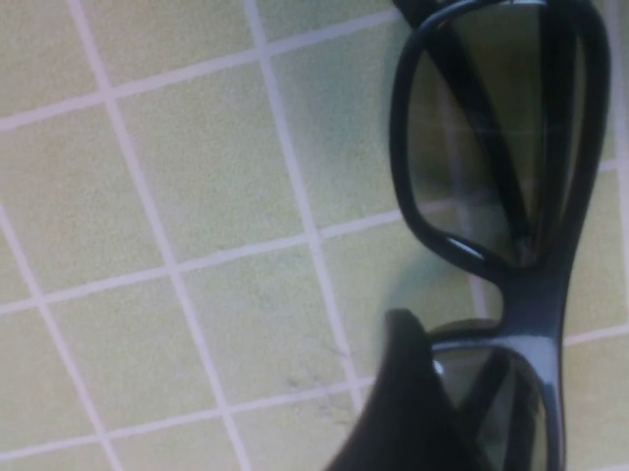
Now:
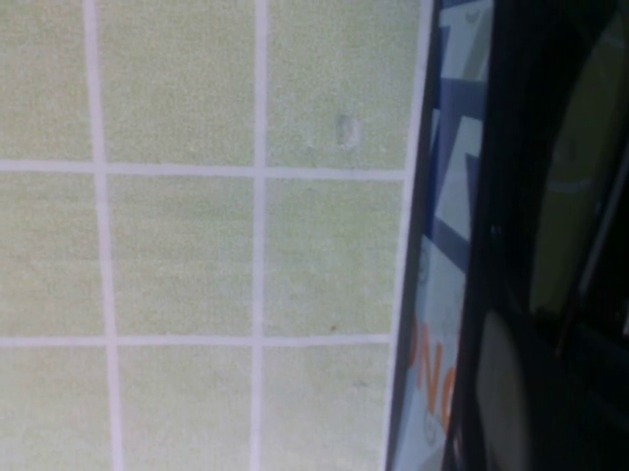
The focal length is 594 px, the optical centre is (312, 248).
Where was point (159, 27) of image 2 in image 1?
out of view
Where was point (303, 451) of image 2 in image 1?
out of view
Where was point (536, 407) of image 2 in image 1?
on the gripper
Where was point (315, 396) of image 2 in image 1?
out of view
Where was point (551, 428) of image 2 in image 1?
on the gripper
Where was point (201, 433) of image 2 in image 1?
out of view
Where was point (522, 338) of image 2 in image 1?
on the gripper
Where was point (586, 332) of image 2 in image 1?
on the gripper
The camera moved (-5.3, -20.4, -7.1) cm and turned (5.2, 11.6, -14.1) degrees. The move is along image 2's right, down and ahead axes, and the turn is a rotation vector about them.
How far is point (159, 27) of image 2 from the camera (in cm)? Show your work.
Match in image 1: out of view, so can't triangulate
Depth ≈ 14.2 cm
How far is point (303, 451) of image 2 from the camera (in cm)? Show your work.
Match in image 1: out of view, so can't triangulate
Depth ≈ 18.1 cm
